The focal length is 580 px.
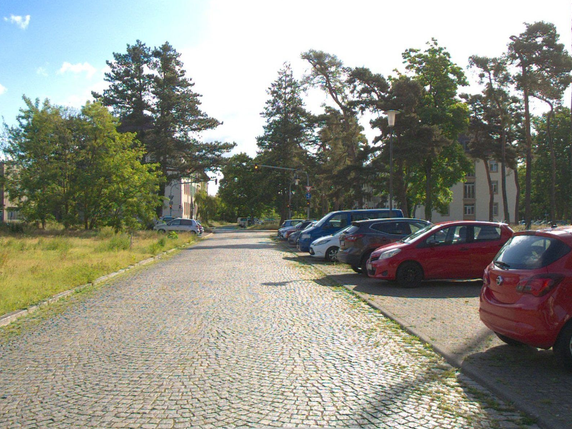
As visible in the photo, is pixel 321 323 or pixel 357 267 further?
pixel 357 267

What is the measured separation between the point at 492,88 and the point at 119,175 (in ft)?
160

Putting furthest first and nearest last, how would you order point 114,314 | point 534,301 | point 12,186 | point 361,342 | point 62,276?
1. point 12,186
2. point 62,276
3. point 114,314
4. point 361,342
5. point 534,301

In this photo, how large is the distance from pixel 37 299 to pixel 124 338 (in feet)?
13.0

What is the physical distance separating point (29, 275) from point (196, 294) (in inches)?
225

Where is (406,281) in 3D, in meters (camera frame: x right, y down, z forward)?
(2.81, 1.50, 13.67)

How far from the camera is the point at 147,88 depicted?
2510 inches

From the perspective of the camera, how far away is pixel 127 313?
9737 mm

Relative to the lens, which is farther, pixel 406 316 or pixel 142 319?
pixel 406 316

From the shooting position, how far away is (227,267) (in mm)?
18678

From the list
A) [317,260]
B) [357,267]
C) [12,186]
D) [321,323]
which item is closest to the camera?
[321,323]

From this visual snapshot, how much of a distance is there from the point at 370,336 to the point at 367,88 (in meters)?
43.8

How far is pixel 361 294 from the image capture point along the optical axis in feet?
40.8

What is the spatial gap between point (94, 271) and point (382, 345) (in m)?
9.77

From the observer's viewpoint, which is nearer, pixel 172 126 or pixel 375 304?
pixel 375 304

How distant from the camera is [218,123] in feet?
228

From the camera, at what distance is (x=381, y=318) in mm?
9667

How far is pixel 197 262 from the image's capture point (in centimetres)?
2148

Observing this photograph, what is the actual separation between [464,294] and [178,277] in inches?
290

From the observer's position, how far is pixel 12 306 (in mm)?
9633

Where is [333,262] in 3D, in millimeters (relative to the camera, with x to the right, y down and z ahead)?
(1818, 1756, 22673)

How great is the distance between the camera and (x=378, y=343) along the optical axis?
7496mm

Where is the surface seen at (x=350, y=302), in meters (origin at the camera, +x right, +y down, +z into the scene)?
(1.26, 1.65, 11.53)
